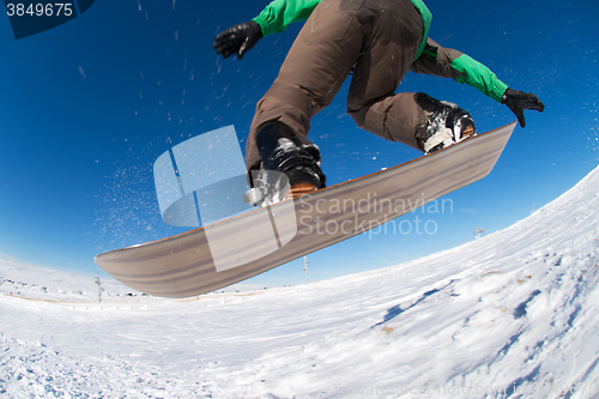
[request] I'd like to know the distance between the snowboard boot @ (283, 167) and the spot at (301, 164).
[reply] 57 mm.
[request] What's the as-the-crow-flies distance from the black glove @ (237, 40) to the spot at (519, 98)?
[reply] 1603 mm.
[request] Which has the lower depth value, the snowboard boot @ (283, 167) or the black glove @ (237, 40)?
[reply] The snowboard boot.
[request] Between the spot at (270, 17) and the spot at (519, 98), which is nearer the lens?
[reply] The spot at (270, 17).
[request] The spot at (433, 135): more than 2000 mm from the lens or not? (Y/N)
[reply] N.
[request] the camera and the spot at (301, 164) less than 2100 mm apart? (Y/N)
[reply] Y.
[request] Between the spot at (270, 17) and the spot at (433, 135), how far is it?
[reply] 892 mm.
